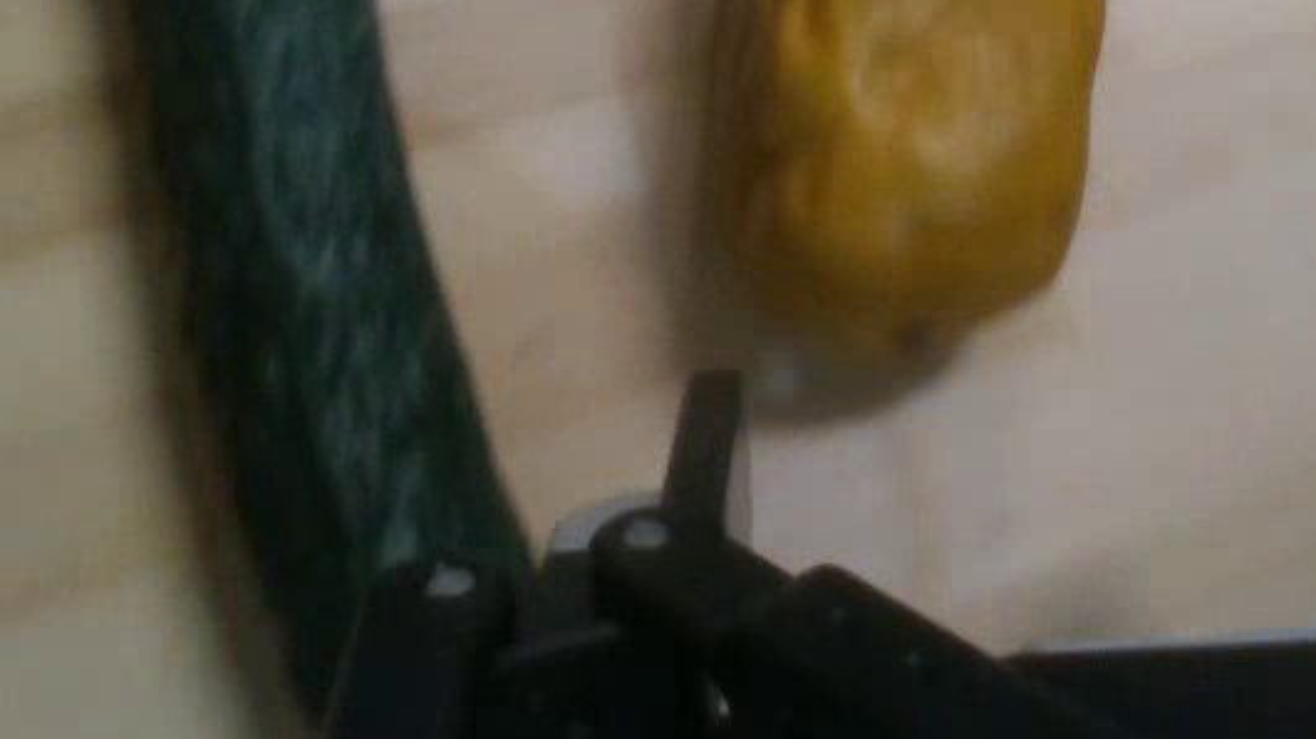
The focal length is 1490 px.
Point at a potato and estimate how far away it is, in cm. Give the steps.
Pixel: (905, 65)
Endpoints: (707, 64), (1089, 104)
Span in pixels = sqrt((1089 - 707)^2 + (104 - 64)^2) = 384 px
Actual span: about 5.9 cm
Distance from the camera = focal length * actual span / span in pixels = 1490 * 5.9 / 384 = 22.9 cm
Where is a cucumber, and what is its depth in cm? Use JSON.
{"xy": [276, 179], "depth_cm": 20.7}
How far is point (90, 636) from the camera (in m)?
0.21
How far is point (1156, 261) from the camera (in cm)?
26.0
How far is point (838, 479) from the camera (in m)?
0.24
